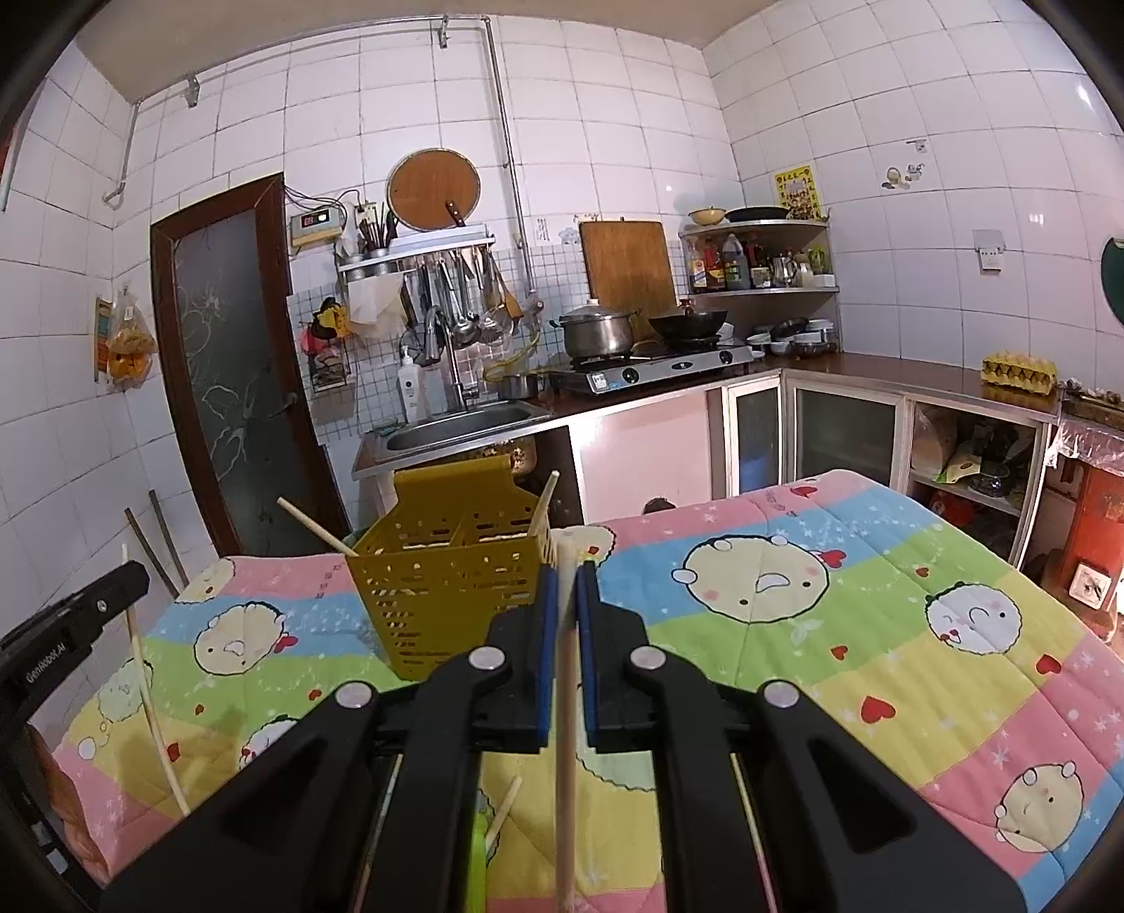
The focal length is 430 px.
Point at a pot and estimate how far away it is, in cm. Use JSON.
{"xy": [595, 331], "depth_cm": 138.5}
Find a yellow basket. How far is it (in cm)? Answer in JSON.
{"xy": [415, 578], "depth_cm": 29.5}
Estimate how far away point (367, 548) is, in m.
0.321
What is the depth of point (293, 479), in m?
1.480
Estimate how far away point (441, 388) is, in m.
1.581
